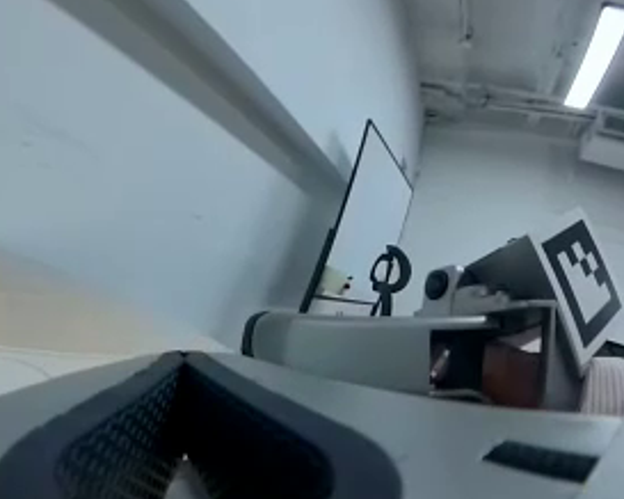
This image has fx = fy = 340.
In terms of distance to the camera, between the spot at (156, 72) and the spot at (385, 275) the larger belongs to the spot at (385, 275).
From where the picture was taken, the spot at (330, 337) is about fifteen centimetres away.
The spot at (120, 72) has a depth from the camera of seventy-two centimetres.
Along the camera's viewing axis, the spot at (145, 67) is seventy-eight centimetres out.
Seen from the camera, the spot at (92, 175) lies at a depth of seventy-six centimetres.
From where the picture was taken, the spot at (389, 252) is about one hundred forty-five centimetres away.
